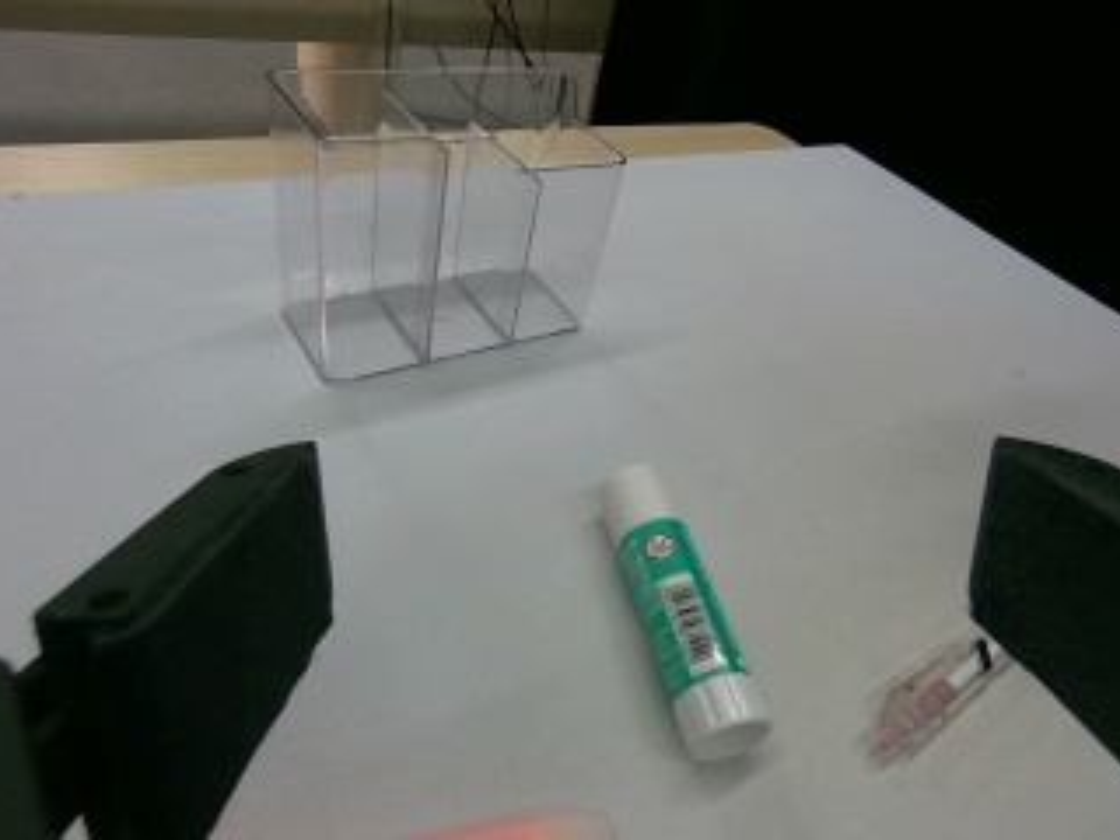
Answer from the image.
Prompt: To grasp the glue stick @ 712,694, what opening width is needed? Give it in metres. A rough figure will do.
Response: Maybe 0.02 metres.

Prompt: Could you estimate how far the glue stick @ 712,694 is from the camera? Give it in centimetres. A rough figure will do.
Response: 21 centimetres from the camera.

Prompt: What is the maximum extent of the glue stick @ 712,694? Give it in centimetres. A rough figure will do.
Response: Roughly 10 centimetres.

